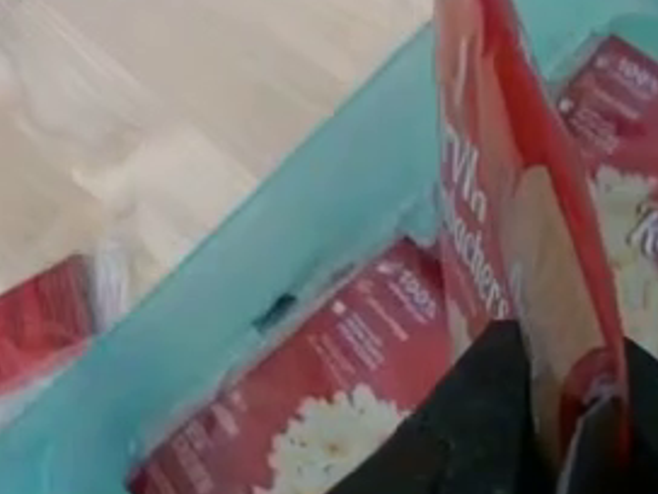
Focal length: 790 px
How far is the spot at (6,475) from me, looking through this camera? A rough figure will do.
0.24 meters
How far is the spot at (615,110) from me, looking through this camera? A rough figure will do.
0.22 meters
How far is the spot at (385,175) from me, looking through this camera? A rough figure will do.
0.23 meters
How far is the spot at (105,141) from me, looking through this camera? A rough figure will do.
0.33 meters
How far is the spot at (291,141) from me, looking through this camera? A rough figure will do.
0.30 meters
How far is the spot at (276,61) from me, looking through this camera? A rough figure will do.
0.31 meters
